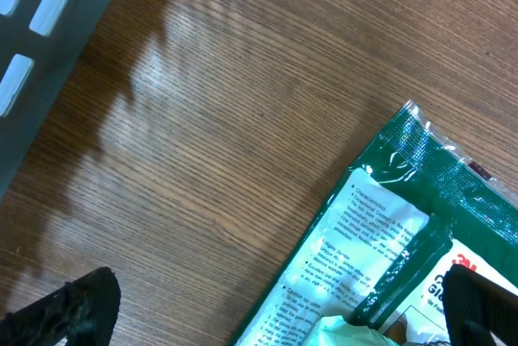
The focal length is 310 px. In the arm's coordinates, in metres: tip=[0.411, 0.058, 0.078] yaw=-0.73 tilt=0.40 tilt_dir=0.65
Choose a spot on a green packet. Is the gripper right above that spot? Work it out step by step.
Green packet: at (417, 215)
Spot straight below the gripper: (267, 222)
Gap right in the picture: about 0.085 m
Gap up in the picture: about 0.006 m
Picture right, in the arm's axes = (cos(yaw), sin(yaw)) = (cos(-0.73), sin(-0.73)) = (0.745, -0.667)
Picture up, in the arm's axes = (-sin(yaw), cos(yaw)) = (0.667, 0.745)
Move = gap right * picture right + gap up * picture up = 0.085 * (0.745, -0.667) + 0.006 * (0.667, 0.745) = (0.067, -0.052) m
Target = tip + move = (0.411, 0.058) + (0.067, -0.052) = (0.478, 0.006) m
Distance to move = sqrt(0.067^2 + (-0.052)^2) = 0.085 m
Lined up (within 0.02 m)? 0.085 >= 0.02, so no
